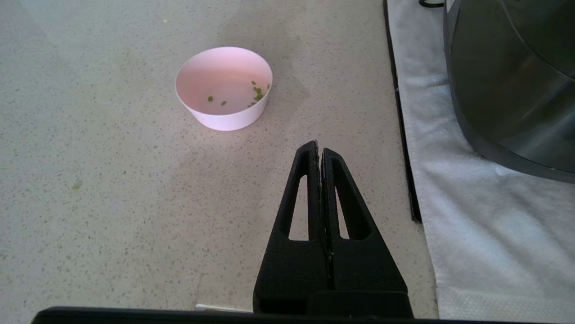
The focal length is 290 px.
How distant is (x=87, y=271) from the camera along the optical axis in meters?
0.289

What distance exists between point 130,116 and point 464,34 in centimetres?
40.0

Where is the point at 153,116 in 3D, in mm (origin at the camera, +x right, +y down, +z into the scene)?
(-177, -61, 388)

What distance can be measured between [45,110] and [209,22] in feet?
0.889

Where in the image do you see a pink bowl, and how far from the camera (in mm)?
[224, 87], 409 mm

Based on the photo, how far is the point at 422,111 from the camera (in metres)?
0.379

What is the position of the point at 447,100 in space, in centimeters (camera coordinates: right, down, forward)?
(21.2, -8.2, 38.8)

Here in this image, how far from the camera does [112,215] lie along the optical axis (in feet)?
1.045

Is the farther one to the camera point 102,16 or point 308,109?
point 102,16

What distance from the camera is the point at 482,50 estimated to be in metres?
0.270

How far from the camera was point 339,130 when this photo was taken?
372mm

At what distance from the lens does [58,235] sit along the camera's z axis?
30.8 centimetres

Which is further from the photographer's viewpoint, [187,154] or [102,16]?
[102,16]

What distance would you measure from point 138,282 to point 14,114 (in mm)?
306

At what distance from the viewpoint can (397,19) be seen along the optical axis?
471 mm

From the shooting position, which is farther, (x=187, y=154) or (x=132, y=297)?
(x=187, y=154)

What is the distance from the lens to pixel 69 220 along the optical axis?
316 millimetres

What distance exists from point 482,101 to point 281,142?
0.706 ft
